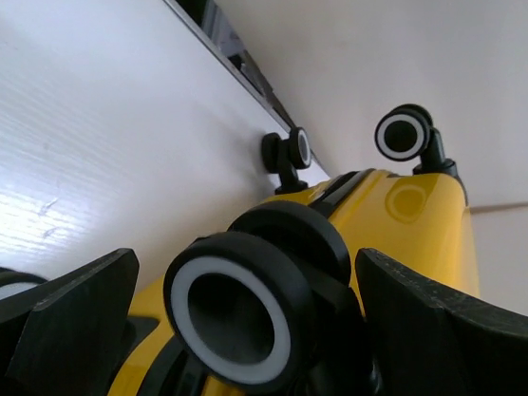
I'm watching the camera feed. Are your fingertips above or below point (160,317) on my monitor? above
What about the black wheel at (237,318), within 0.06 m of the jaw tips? yes
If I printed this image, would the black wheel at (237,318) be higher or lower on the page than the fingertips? lower
